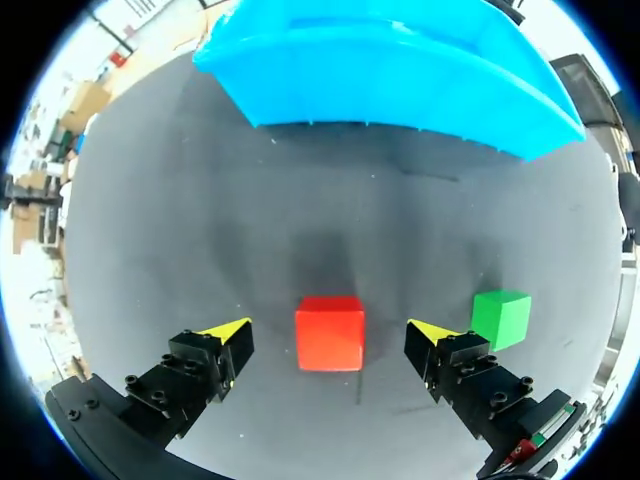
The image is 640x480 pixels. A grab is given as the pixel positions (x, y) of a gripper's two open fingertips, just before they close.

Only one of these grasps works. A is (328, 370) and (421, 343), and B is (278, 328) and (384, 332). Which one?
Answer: B

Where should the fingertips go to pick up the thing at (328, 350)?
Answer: [[283, 324], [380, 323]]

